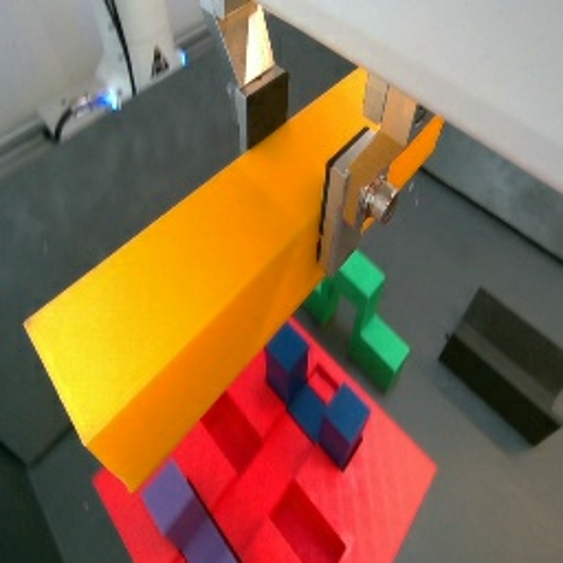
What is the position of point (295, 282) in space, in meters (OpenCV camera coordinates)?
(0.009, 0.000, 0.145)

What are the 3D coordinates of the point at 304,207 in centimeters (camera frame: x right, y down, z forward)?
(1.2, -2.2, 13.5)

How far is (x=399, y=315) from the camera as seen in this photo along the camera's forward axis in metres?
0.464

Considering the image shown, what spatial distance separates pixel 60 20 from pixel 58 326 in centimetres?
77.5

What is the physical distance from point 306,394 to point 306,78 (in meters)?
0.385

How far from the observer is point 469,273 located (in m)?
0.494

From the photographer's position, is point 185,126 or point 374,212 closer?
point 374,212

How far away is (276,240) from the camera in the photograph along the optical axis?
4.95 inches

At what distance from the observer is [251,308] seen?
12.5 centimetres

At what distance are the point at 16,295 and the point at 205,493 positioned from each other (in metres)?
0.251

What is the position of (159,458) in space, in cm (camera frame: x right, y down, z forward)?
(-4.1, 4.7, 12.2)

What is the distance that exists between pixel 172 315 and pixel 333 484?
260 mm

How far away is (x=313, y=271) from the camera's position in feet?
0.507

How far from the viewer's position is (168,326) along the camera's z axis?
0.106m

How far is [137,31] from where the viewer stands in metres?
0.504

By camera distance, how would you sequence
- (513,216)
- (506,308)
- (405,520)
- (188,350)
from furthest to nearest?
(513,216)
(506,308)
(405,520)
(188,350)

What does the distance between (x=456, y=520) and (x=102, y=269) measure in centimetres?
38.6

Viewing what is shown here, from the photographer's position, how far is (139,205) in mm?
427

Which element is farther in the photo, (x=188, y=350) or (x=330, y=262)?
(x=330, y=262)

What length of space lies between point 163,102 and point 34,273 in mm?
216

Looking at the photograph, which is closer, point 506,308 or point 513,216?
point 506,308

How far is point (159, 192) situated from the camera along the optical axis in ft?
1.446

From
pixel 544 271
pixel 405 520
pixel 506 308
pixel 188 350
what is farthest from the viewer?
pixel 544 271
